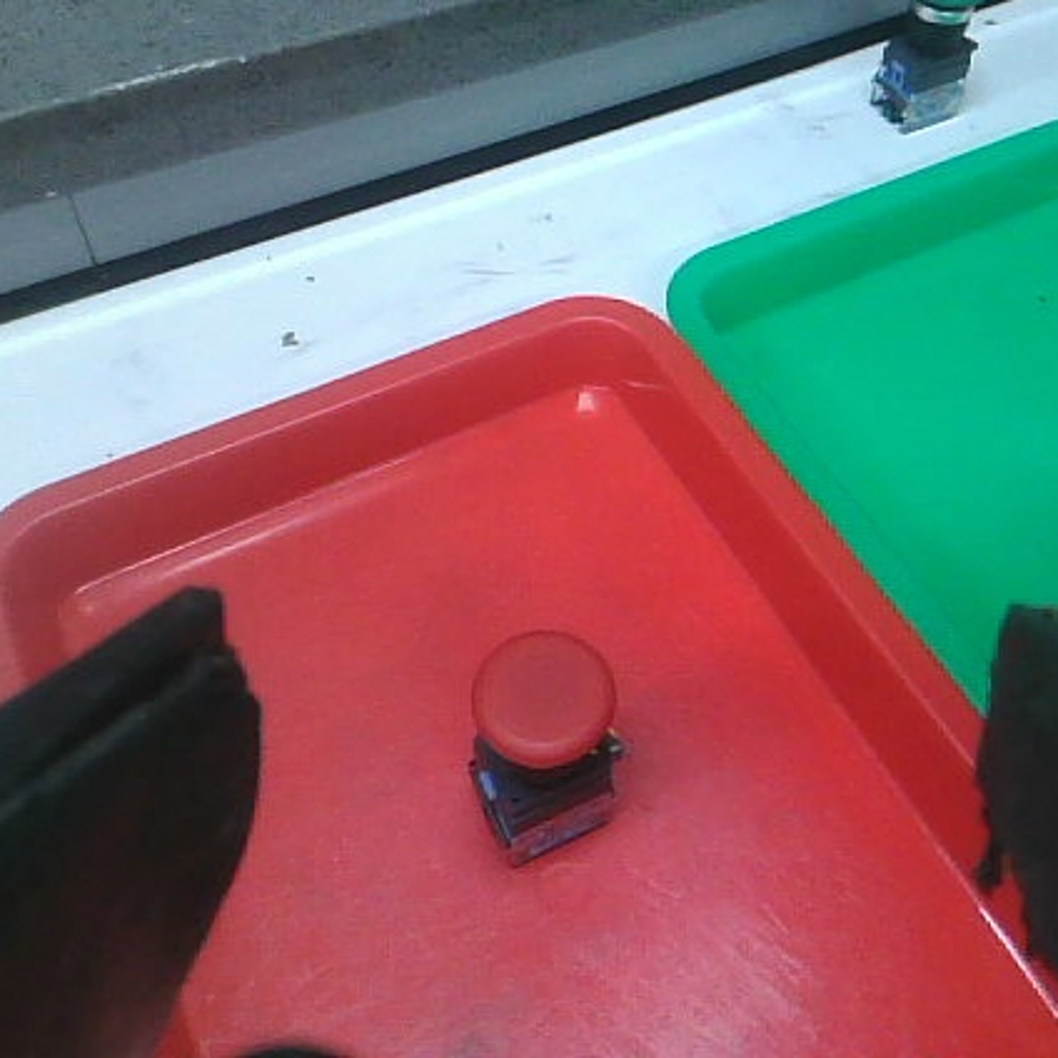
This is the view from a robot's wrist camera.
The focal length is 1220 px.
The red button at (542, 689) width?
37 mm
